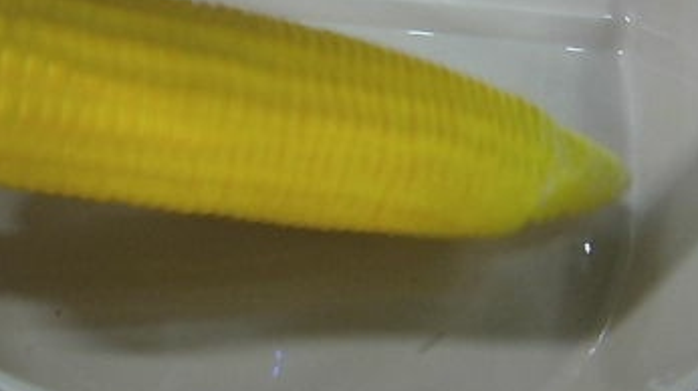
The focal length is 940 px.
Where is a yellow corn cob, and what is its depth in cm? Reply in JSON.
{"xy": [29, 77], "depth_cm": 17.6}
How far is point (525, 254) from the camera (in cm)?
24.7
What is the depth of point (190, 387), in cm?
22.2
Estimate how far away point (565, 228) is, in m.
0.251
